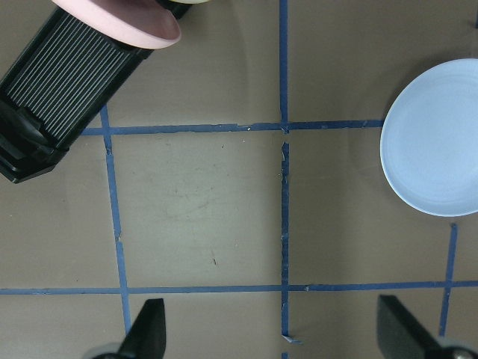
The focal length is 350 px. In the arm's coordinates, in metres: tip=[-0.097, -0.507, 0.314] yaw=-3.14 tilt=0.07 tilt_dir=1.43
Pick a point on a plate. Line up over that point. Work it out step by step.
Plate: pixel (429, 141)
Spot straight below the gripper: (253, 178)
Gap right in the image: about 0.234 m
Gap up in the image: about 0.048 m
Image right, in the arm's axes = (cos(yaw), sin(yaw)) = (cos(-3.14), sin(-3.14)) = (-1.000, -0.002)
Image up, in the arm's axes = (-sin(yaw), cos(yaw)) = (0.002, -1.000)
Move = gap right * image right + gap up * image up = 0.234 * (-1.000, -0.002) + 0.048 * (0.002, -1.000) = (-0.234, -0.048) m
Target = tip + move = (-0.097, -0.507) + (-0.234, -0.048) = (-0.331, -0.555) m
Length of the move = sqrt((-0.234)^2 + (-0.048)^2) = 0.239 m
Lined up already (within 0.02 m)? 0.239 >= 0.02, so no
